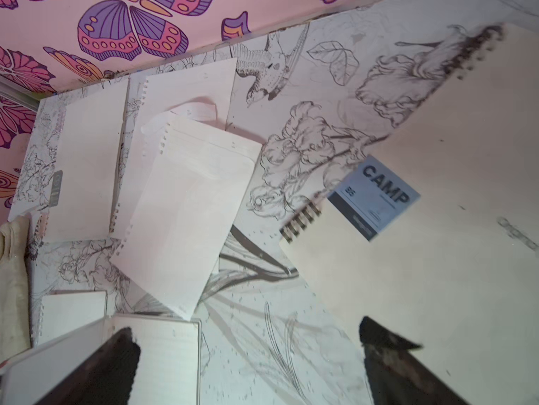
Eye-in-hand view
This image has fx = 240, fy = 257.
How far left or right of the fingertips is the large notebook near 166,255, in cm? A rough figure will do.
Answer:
11 cm left, roughly.
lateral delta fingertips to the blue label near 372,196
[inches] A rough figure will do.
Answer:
Roughly 4 in right for the blue label near 372,196.
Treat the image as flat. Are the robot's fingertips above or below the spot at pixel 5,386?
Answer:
The robot's fingertips appear above the spot at pixel 5,386 in the image.
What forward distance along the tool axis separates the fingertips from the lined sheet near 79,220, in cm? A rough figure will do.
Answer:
Roughly 28 cm ahead of the tips.
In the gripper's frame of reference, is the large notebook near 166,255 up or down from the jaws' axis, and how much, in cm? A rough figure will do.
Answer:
The TCP, moving up or down in the end effector's frame to center on the large notebook near 166,255, needs to go 11 cm down.
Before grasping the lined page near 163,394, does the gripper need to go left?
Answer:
Yes
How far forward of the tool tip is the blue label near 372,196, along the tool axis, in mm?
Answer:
139 mm forward.
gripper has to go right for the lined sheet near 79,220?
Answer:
No
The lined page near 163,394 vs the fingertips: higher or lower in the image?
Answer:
The lined page near 163,394 is lower in the image.
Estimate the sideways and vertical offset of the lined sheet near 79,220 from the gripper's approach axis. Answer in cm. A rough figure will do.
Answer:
To line the gripper up with the lined sheet near 79,220 in its own frame, it should move 28 cm left and 11 cm down.
